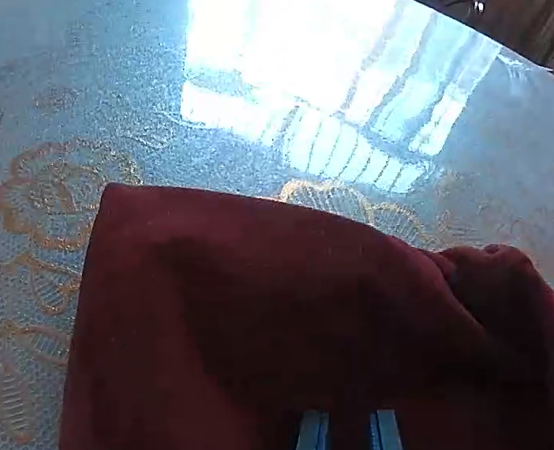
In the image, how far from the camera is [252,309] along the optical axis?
0.14 meters

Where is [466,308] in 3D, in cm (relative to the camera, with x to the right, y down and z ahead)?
(6.3, 2.7, 15.3)

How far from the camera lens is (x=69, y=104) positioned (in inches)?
9.55

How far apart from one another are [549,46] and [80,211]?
2.78m

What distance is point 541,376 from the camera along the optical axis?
0.475ft

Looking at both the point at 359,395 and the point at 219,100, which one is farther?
the point at 219,100

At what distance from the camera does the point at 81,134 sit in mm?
227

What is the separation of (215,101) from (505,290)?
0.638ft

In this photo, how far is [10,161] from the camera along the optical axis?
200 mm

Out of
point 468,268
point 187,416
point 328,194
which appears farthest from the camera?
point 328,194

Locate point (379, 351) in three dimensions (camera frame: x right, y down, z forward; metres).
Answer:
(0.031, 0.039, 0.144)

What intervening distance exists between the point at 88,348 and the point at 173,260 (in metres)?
0.04

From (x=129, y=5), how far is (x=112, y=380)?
32.4 centimetres

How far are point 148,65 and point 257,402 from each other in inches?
9.08

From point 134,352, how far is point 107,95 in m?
0.18

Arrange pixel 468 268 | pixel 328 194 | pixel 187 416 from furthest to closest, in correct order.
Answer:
1. pixel 328 194
2. pixel 468 268
3. pixel 187 416

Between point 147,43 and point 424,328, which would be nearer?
point 424,328

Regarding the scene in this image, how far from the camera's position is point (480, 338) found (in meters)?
0.15

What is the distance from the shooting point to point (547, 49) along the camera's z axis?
7.497 feet

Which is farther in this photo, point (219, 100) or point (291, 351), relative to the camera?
point (219, 100)

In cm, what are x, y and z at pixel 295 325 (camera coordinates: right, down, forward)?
(0.5, 2.9, 14.0)

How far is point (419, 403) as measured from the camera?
0.14m

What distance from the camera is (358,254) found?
14.9 centimetres
